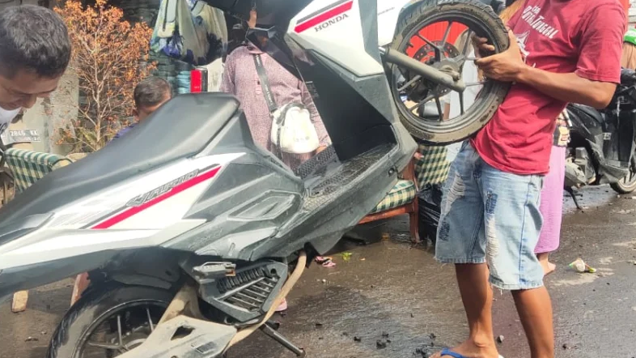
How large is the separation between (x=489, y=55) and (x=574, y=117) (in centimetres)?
437

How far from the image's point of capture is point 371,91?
2.73 metres

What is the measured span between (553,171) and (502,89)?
1.70 metres

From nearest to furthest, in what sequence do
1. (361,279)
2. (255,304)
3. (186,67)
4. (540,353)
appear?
(255,304)
(540,353)
(361,279)
(186,67)

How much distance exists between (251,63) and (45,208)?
2133mm

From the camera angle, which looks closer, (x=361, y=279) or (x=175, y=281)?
(x=175, y=281)

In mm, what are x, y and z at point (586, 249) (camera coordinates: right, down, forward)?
(2131, 560, 5738)

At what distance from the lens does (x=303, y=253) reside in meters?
2.62

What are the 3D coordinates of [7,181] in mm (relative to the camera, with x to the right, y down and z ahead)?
(-2790, 21, 6070)

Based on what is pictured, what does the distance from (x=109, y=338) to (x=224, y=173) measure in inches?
26.9

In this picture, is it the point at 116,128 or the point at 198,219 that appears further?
the point at 116,128

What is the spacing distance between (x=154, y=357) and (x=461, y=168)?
65.8 inches

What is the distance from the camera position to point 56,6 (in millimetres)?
8234

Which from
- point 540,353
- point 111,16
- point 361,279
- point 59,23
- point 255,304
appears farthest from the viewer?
point 111,16

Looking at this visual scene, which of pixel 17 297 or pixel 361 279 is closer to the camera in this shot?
pixel 17 297

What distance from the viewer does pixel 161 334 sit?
2228mm

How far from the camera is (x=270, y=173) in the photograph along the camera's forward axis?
8.25 feet

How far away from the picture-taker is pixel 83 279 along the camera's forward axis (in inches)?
130

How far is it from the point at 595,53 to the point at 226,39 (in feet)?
5.09

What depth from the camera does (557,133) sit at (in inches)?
185

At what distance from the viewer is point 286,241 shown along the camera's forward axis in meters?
2.48

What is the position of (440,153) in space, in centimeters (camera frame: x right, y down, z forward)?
(104, -22, 600)

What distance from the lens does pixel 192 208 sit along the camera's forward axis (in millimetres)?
2257
